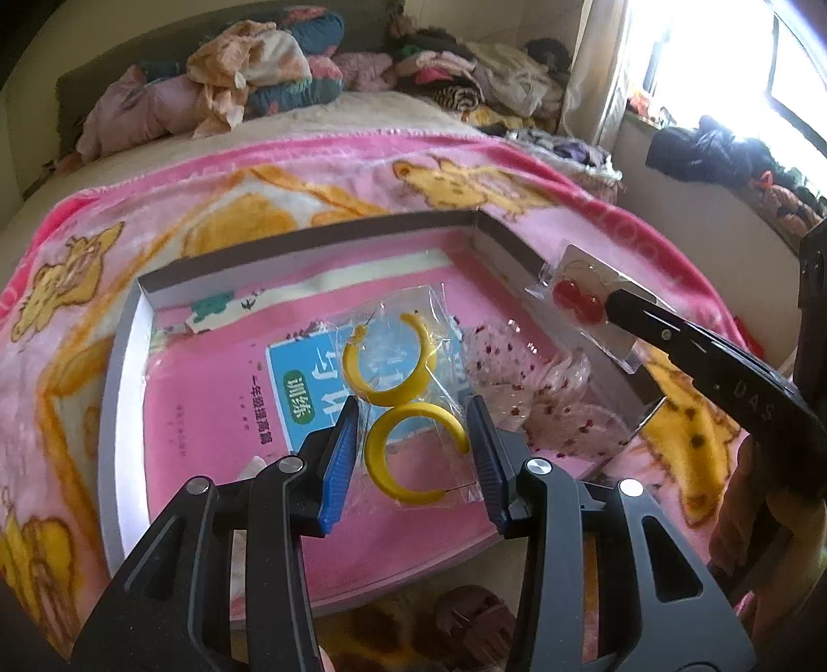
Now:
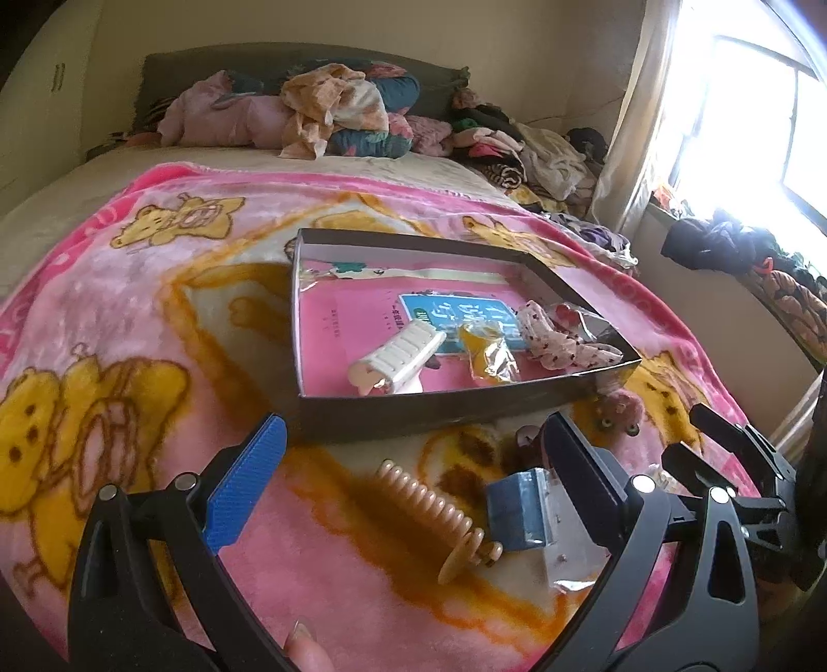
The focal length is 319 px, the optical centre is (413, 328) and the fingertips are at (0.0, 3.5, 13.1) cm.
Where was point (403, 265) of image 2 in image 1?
[285, 279]
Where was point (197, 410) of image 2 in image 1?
[86, 580]
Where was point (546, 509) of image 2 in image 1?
out of view
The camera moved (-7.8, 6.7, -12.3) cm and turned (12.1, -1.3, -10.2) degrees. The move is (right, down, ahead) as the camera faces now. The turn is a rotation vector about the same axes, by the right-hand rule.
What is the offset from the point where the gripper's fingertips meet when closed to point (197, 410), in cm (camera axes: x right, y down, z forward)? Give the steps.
Same point in image 1: (86, 580)
Lens distortion: too large to triangulate
Estimated depth ≈ 15.4 cm
Right of the camera ≈ -12.9 cm
Down from the camera ≈ 4.9 cm
Offset = (right, down, depth) - fingertips = (-12.9, 4.9, 15.4) - (0.0, 3.5, 13.1) = (-12.9, 1.4, 2.3) cm
Between the fingers? no
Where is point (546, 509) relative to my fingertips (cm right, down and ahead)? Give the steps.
Same point in image 1: out of view, so can't triangulate
Estimated depth ≈ 13.3 cm
Right of the camera ≈ 6.8 cm
Down from the camera ≈ 9.2 cm
Offset = (right, down, depth) - fingertips = (6.8, 9.2, 13.3) - (0.0, 3.5, 13.1) = (6.8, 5.7, 0.2) cm
Between the fingers? no
